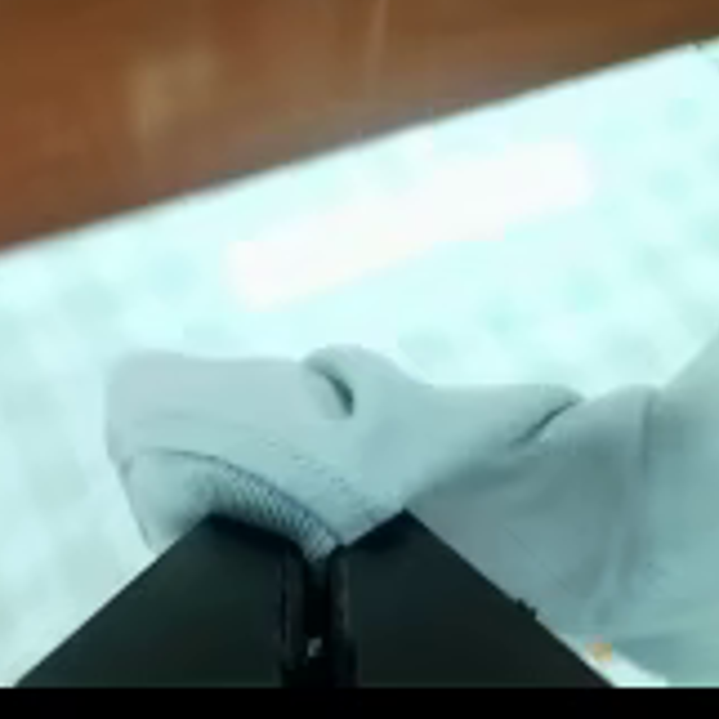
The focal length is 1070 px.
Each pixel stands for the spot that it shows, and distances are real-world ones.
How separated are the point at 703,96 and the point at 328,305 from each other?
17.75 inches

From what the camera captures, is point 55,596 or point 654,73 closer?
point 55,596

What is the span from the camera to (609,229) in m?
0.93

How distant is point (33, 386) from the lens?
0.80 m

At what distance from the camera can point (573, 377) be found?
0.84 meters

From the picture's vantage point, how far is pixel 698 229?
937 mm

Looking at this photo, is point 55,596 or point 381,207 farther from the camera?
point 381,207

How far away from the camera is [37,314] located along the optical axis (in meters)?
0.84

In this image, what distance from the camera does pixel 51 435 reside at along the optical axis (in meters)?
0.78

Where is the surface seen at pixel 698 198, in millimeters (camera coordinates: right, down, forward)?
(302, -143, 959)

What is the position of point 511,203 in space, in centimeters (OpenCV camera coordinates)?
(13.3, -13.7, 94.0)

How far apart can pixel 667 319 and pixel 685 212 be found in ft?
0.41

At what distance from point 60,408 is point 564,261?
428 millimetres

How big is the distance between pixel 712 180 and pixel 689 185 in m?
0.02

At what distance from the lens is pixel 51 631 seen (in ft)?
2.26

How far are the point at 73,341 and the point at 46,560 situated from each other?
0.600ft

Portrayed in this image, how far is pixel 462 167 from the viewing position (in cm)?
96.2

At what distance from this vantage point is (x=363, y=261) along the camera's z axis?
0.89 meters

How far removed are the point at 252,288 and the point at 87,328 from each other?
13.5cm

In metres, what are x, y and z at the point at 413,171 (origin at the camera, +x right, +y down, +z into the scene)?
(0.048, -0.168, 0.957)
